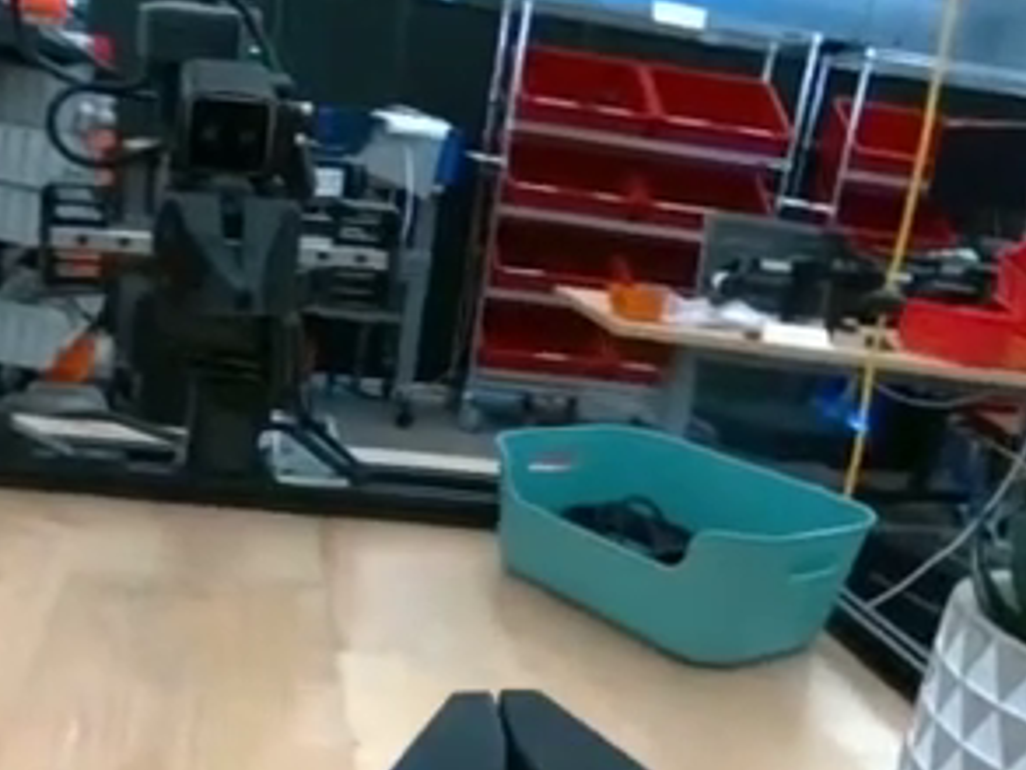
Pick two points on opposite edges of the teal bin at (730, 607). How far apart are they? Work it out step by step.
Real size ≈ 20.2 cm
Opposite edges: (501, 486), (835, 602)
Size in the image = √((835 - 501)² + (602 - 486)²) = 354 px
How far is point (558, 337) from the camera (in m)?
4.532
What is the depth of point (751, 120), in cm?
420.3
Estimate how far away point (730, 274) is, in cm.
274.8
